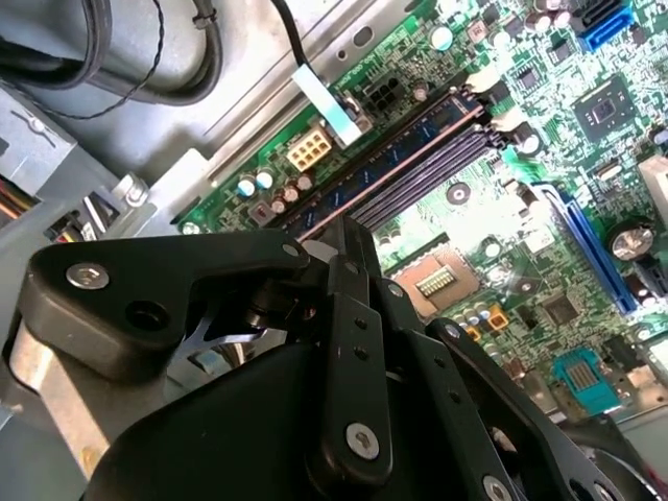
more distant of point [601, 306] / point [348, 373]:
Point [601, 306].
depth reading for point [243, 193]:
20 cm.
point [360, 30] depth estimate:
18 cm.
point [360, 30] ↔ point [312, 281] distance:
12 cm.
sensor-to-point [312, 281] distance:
12 cm.
